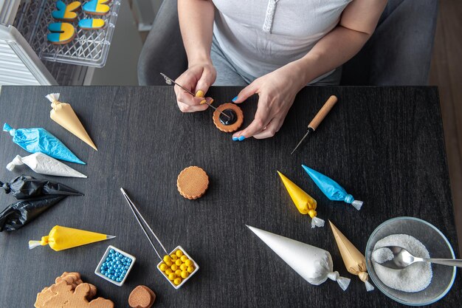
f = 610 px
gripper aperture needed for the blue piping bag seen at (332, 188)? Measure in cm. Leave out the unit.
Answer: 3.3
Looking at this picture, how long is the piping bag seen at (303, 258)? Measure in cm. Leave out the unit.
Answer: 22.0
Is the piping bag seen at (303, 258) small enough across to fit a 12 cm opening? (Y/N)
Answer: Y.
